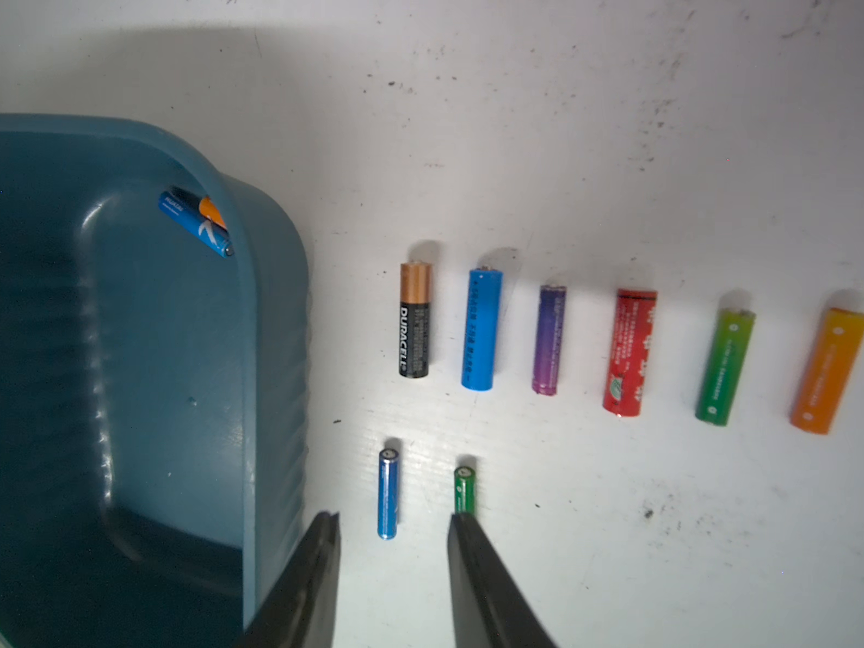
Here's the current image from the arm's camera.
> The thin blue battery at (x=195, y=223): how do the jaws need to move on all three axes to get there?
left: 9.2 cm / up: 5.0 cm / forward: 11.5 cm
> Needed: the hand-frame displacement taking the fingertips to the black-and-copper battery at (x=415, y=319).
right: 1.2 cm / up: 1.9 cm / forward: 8.2 cm
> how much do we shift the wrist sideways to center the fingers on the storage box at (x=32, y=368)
left: 19.0 cm
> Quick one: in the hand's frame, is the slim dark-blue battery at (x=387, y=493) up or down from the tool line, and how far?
down: 6.4 cm
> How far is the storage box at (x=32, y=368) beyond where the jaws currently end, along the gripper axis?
10.2 cm
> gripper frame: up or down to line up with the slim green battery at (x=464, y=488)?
down
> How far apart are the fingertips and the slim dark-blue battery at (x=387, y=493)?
9.3 cm
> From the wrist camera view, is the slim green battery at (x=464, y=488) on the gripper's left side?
no
